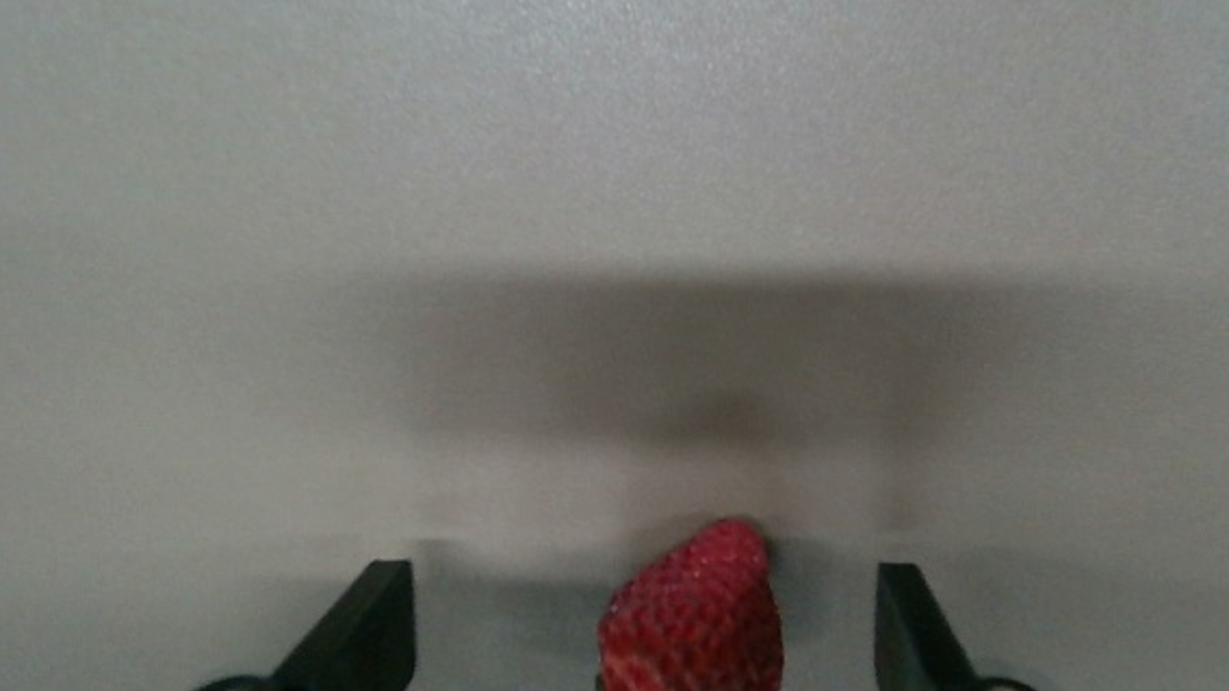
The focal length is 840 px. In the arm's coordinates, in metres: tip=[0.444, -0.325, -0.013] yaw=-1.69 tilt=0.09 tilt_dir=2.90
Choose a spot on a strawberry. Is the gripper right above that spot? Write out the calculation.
Strawberry: at (694, 629)
Spot straight below the gripper: (645, 586)
Offset right in the picture ≈ 0.010 m
Offset up in the picture ≈ 0.008 m, after correcting for the viewing angle (in raw pixels, the point is below the landing spot)
Picture right, in the arm's axes = (cos(yaw), sin(yaw)) = (cos(-1.69), sin(-1.69)) = (-0.119, -0.993)
Picture up, in the arm's axes = (-sin(yaw), cos(yaw)) = (0.993, -0.119)
Move = offset right · picture right + offset up · picture up = 0.010 · (-0.119, -0.993) + 0.008 · (0.993, -0.119) = (0.007, -0.011) m
Target = tip + move = (0.444, -0.325) + (0.007, -0.011) = (0.451, -0.336) m
Distance to move = √(0.007² + (-0.011)²) = 0.013 m
Lined up (within 0.02 m)? 0.013 < 0.02, so yes
